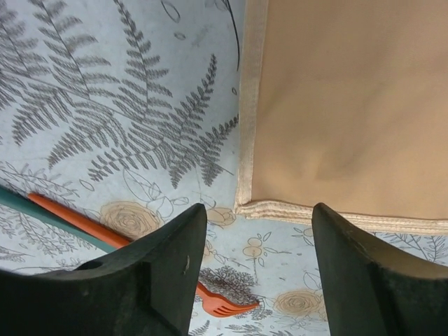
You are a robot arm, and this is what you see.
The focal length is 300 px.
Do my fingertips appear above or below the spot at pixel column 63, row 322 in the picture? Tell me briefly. In the picture, the fingertips are above the spot at pixel column 63, row 322.
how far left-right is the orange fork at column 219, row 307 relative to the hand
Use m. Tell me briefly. For the orange fork at column 219, row 307: 0.030m to the left.
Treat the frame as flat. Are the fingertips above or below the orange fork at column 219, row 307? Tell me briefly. In the frame, the fingertips are above the orange fork at column 219, row 307.
